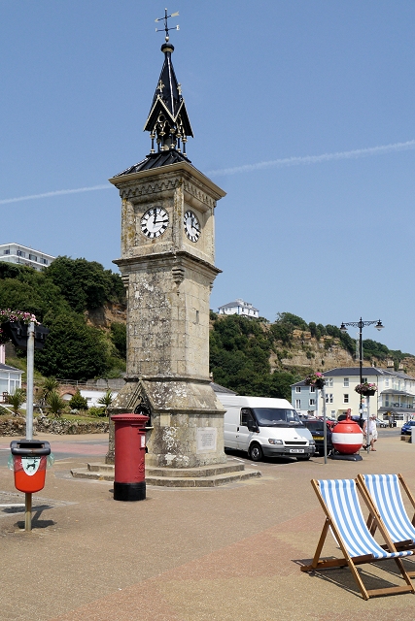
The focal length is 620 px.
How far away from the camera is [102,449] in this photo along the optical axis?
23078 mm

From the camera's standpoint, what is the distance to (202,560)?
22.4 ft

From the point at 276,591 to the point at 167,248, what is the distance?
994cm

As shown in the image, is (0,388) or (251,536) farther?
(0,388)

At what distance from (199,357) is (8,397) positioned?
1056 inches

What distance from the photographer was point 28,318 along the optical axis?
964 centimetres

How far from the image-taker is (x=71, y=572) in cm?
618

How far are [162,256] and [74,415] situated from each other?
94.9ft

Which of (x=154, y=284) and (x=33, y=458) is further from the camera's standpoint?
(x=154, y=284)

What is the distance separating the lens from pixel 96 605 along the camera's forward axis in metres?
5.23

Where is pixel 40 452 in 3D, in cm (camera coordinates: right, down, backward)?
(-220, 187, -819)

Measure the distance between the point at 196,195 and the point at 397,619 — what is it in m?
11.9

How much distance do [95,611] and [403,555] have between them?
9.56ft

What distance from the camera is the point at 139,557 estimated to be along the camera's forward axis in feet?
22.5

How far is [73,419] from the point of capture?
1468 inches

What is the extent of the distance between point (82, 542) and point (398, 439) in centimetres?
3673

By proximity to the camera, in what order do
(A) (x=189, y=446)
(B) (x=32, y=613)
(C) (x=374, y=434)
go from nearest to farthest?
1. (B) (x=32, y=613)
2. (A) (x=189, y=446)
3. (C) (x=374, y=434)

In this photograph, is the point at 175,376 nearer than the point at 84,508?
No

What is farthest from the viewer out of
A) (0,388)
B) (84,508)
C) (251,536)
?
(0,388)

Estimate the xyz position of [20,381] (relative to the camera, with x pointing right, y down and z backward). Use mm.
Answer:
(-16844, 6448, -56125)

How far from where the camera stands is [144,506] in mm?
10281

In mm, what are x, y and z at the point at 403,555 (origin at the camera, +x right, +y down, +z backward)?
(1872, 2340, -5930)

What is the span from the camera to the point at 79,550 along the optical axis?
23.3ft
